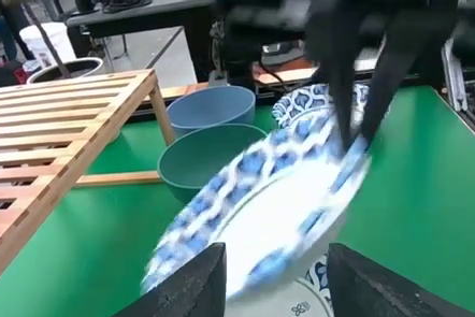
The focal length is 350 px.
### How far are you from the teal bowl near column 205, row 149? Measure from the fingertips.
Roughly 41.0 cm.

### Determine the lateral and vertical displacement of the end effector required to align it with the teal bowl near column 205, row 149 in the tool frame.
Left 7.0 cm, down 5.3 cm.

